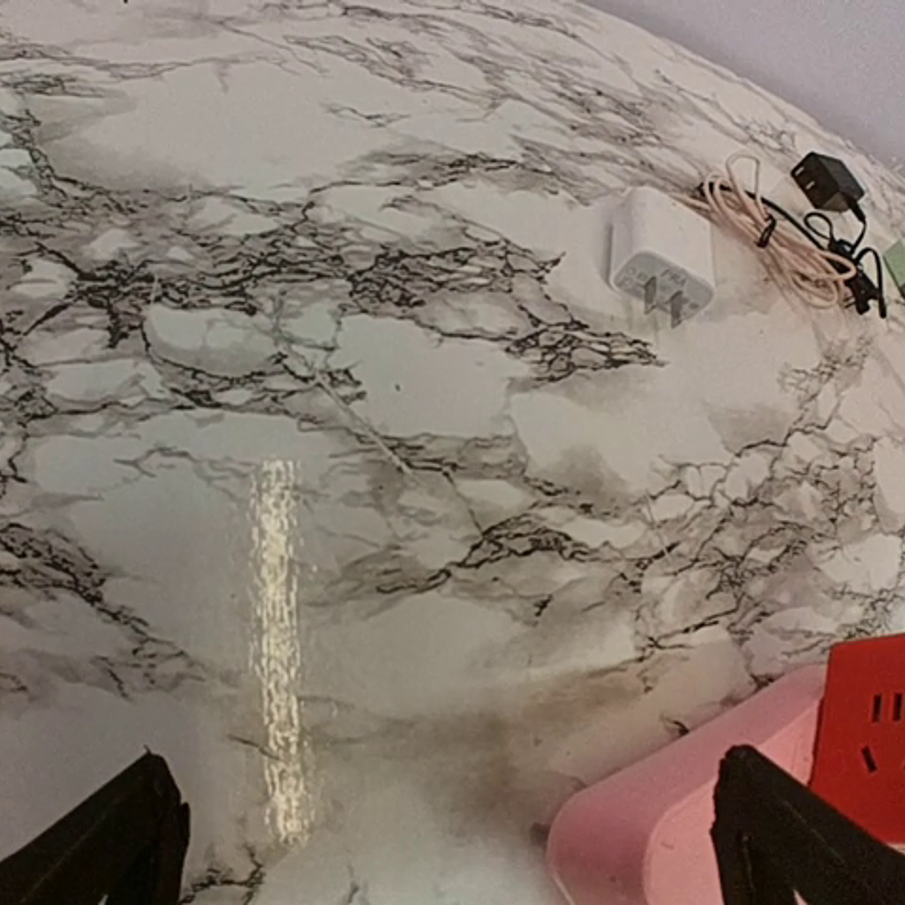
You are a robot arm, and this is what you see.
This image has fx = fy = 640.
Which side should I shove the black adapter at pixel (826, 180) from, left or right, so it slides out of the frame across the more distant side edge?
right

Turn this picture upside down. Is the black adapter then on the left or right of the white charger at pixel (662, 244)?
left

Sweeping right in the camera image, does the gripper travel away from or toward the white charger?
toward

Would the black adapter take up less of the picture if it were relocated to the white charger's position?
no

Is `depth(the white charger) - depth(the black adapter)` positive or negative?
negative

